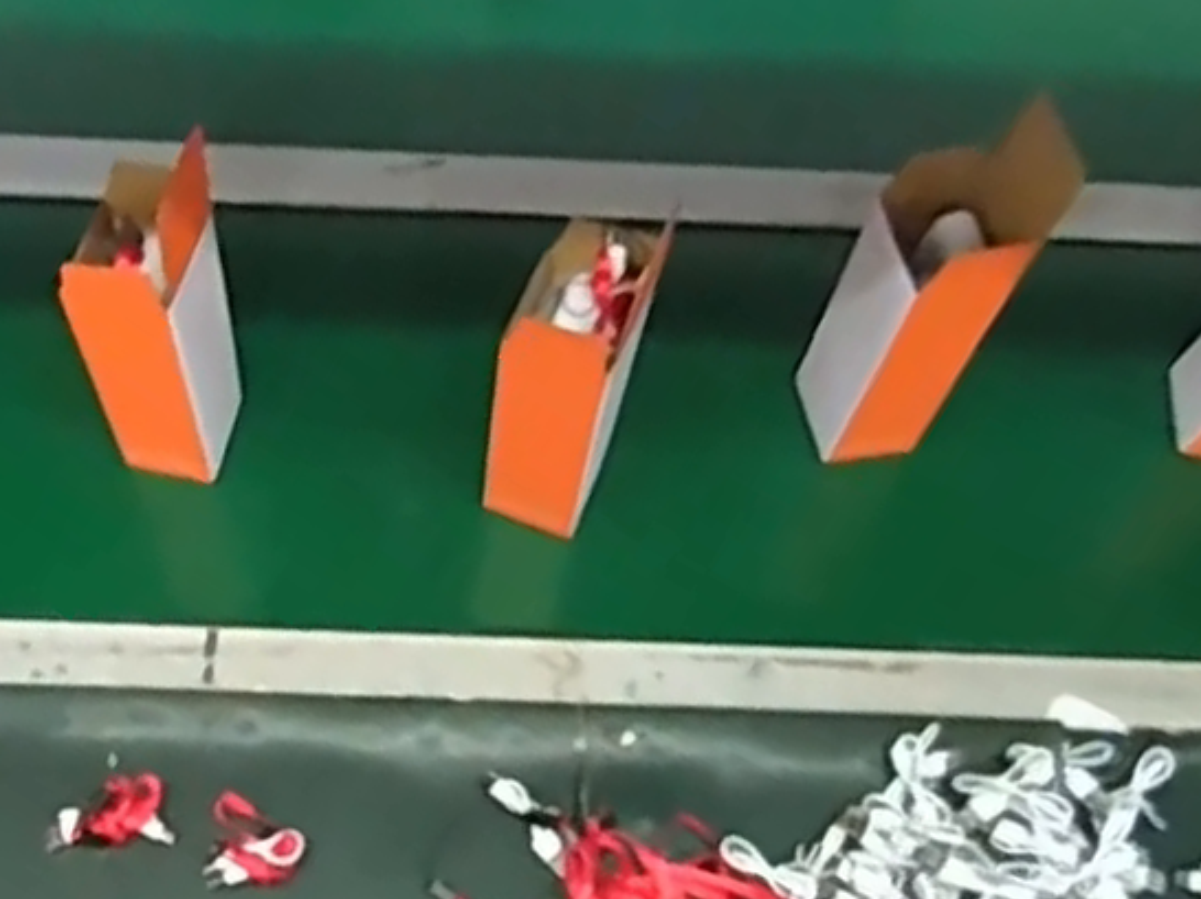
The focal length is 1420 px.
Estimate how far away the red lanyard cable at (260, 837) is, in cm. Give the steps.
Endpoints: (215, 845), (309, 845)
Actual size ≈ 5.0 cm
Size in the image = 309 − 215 = 94 px
Distance = focal length × actual size ÷ size in the image = 1420 × 5.0 ÷ 94 = 75.5 cm
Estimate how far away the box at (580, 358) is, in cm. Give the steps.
Endpoints: (610, 220), (515, 521)
Actual size ≈ 17.0 cm
Size in the image = √((610 − 515)² + (521 − 220)²) = 316 px
Distance = focal length × actual size ÷ size in the image = 1420 × 17.0 ÷ 316 = 76.4 cm
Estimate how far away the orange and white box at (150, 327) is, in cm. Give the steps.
Endpoints: (123, 158), (172, 478)
Actual size ≈ 17.3 cm
Size in the image = √((172 − 123)² + (478 − 158)²) = 324 px
Distance = focal length × actual size ÷ size in the image = 1420 × 17.3 ÷ 324 = 75.8 cm
